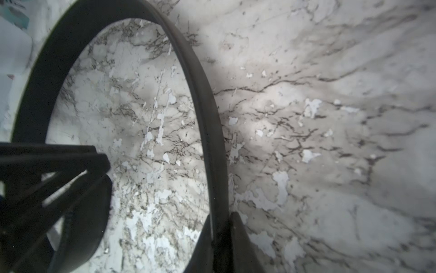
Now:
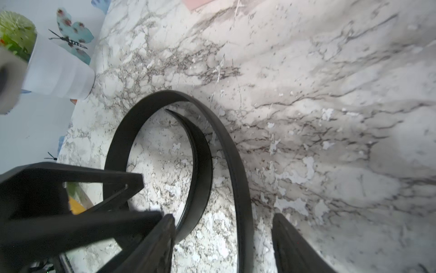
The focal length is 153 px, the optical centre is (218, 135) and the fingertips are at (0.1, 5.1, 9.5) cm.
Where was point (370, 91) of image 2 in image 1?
[380, 73]
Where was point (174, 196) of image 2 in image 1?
[113, 210]
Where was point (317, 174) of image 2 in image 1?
[292, 199]
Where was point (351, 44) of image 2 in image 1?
out of view
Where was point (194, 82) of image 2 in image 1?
[141, 55]
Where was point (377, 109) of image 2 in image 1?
[388, 104]
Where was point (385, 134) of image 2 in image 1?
[398, 144]
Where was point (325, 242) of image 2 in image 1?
out of view
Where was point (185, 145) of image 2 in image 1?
[127, 142]
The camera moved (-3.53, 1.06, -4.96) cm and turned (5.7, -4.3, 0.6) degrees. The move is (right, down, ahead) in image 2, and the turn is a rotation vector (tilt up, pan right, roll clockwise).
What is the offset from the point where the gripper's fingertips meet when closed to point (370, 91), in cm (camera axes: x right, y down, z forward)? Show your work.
Match in image 1: (380, 73)
Lens distortion: small
With the camera's turn undone = (380, 73) rotated by (-5.7, 4.3, -0.6) degrees = (399, 84)
Parallax in x = 399 − 370 = 29 px
Pixels from centre = 399 − 218 = 181 px
Depth = (focal length × move right − pixels from centre × move ahead) / parallax = (153 × (-3.53) − 181 × (-4.96)) / 29 = (-540.09 − (-897.76)) / 29 = 357.67 / 29 = 12.3 cm
Right of the camera ≈ 12.3 cm
Down from the camera ≈ -3.3 cm
From the fingertips = (right, down, depth) − fingertips = (12.3, -3.3, 12.3) − (0.1, 5.1, 9.5) = (12.2, -8.4, 2.8) cm
If I closed now, would that point be between the fingertips? no
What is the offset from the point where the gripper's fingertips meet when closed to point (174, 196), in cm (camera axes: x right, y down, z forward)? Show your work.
Match in image 1: (113, 210)
Lens distortion: small
With the camera's turn undone = (113, 210) rotated by (-5.7, 4.3, -0.6) degrees = (125, 227)
Parallax in x = 125 − 174 = -49 px
Pixels from centre = 125 − 218 = -93 px
Depth = (focal length × move right − pixels from centre × move ahead) / parallax = (153 × (-3.53) − (-93) × (-4.96)) / (-49) = (-540.09 − 461.28) / (-49) = -1001.37 / (-49) = 20.4 cm
Right of the camera ≈ -5.9 cm
Down from the camera ≈ 7.6 cm
From the fingertips = (right, down, depth) − fingertips = (-5.9, 7.6, 20.4) − (0.1, 5.1, 9.5) = (-6.0, 2.5, 10.9) cm
If I closed now, would that point be between the fingertips? no
